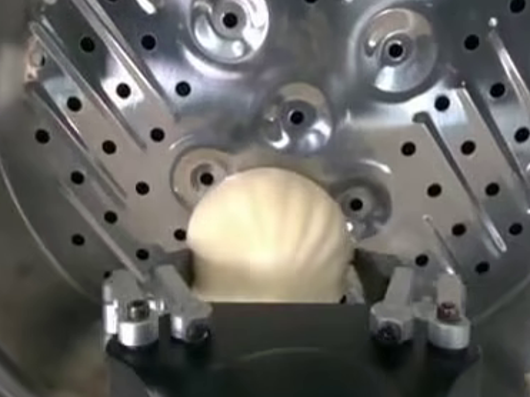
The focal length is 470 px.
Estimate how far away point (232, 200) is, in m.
0.227
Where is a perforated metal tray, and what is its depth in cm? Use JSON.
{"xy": [393, 126], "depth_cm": 21.2}
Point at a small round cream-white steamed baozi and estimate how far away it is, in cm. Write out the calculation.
Position in the image: (269, 237)
Edge pixels: (192, 234), (349, 234)
Span in pixels = 349 - 192 = 157 px
True span ≈ 7.7 cm
Distance = focal length · true span / span in pixels = 470 · 7.7 / 157 = 23.1 cm
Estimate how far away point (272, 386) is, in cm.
12.7
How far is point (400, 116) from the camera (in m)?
0.211
